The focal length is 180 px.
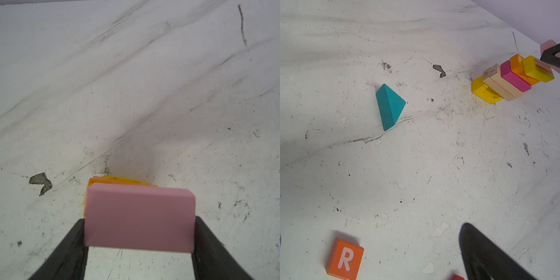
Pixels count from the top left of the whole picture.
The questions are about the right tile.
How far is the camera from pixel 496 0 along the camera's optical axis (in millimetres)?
574

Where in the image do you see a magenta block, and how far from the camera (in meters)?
(514, 78), 0.375 meters

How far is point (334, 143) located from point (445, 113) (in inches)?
8.26

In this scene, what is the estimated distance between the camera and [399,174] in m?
0.254

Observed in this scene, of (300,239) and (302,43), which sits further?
(302,43)

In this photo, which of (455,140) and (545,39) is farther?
(545,39)

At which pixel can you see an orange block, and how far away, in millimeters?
[517,61], 359 millimeters

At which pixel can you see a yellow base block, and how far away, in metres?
(482, 91), 0.409 metres

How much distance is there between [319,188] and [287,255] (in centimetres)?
6.5

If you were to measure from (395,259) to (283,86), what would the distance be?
0.787ft

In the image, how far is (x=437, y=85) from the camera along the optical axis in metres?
0.357

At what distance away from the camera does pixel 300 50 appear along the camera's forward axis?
0.683ft

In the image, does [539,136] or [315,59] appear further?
[539,136]

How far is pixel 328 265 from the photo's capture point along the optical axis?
168 millimetres

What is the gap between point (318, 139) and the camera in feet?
0.645

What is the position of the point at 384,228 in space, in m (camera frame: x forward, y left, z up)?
(0.222, 0.045, -0.102)

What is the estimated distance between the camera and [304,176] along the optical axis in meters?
0.177

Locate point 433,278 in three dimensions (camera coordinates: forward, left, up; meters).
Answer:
(0.247, -0.014, -0.162)

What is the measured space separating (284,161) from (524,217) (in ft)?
1.356

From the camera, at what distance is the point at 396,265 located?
220 millimetres
